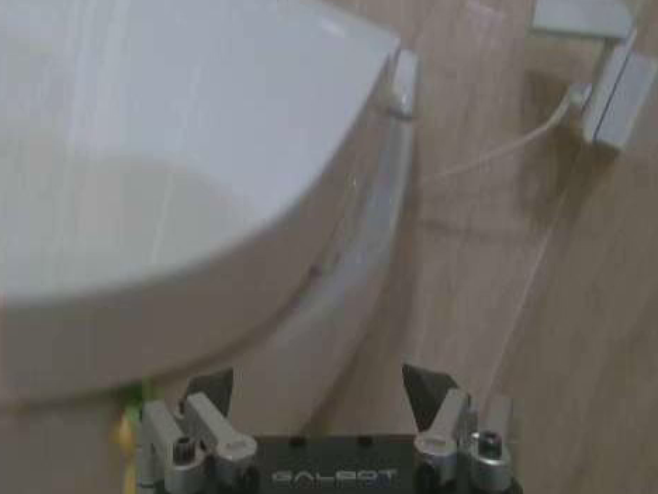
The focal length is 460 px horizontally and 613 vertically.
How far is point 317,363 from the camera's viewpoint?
44.1cm

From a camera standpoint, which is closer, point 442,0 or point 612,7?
point 612,7

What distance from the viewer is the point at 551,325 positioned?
650 mm

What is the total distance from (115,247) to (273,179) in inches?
4.55

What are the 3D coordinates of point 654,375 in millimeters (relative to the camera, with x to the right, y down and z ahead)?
(291, 86, 421)

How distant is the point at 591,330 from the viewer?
0.540 meters

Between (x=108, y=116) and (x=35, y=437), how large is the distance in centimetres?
16.2

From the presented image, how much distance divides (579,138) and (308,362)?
0.569m

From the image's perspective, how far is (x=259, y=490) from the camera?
11.6 centimetres

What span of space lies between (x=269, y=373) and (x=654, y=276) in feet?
1.271

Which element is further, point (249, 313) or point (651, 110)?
point (651, 110)

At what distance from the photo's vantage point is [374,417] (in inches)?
34.21

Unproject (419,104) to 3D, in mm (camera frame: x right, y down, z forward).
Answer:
(157, -184, 801)

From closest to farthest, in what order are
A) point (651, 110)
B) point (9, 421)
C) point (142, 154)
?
point (9, 421) < point (142, 154) < point (651, 110)

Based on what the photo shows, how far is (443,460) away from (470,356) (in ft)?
2.400

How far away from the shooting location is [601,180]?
646mm

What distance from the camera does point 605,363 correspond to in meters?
0.492

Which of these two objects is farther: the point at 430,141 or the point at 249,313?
the point at 430,141

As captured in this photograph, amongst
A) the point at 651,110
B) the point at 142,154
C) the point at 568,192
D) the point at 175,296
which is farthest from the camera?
the point at 568,192

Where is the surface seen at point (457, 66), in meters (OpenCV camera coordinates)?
(0.216, -0.227, 0.782)

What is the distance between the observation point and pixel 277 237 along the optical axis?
289 mm

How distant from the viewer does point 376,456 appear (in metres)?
0.126

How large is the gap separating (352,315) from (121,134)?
30.7cm
